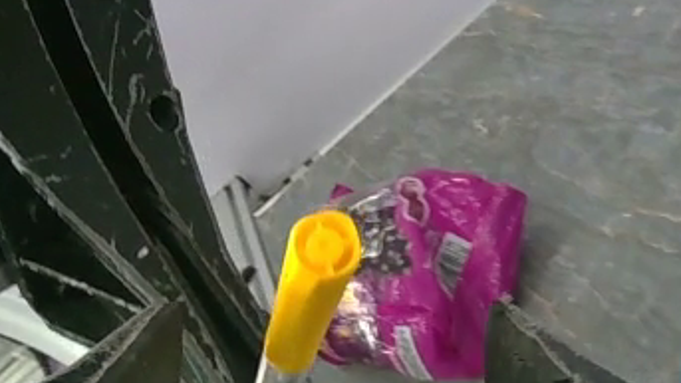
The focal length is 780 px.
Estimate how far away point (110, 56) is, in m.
0.179
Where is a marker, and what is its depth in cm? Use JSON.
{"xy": [326, 247], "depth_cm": 13.0}
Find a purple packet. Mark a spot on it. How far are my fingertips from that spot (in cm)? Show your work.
Where the fingertips would meet: pixel (330, 322), depth ~ 14.9 cm
Purple packet: pixel (439, 231), depth ~ 52.0 cm
Forward = object depth - fingertip depth = 52.0 - 14.9 = 37.1 cm
Right of the fingertips ~ 6.7 cm
Down from the fingertips ~ -1.6 cm
Total distance = sqrt(forward**2 + right**2 + down**2) = sqrt(37.1**2 + 6.7**2 + (-1.6)**2) = 37.7 cm
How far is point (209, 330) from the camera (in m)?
0.183
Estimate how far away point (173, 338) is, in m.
0.147
